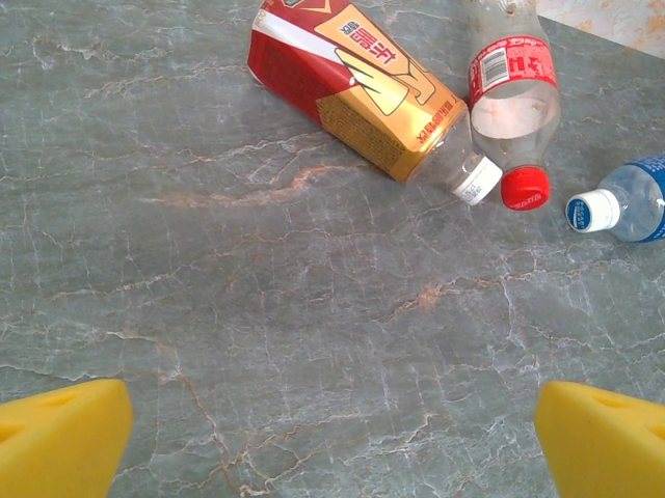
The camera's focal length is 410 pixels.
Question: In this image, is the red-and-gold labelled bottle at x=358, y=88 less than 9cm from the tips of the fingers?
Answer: no

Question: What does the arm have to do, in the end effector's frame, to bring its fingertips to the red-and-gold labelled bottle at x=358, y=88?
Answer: 1.5cm right, 5.3cm up, 19.1cm forward

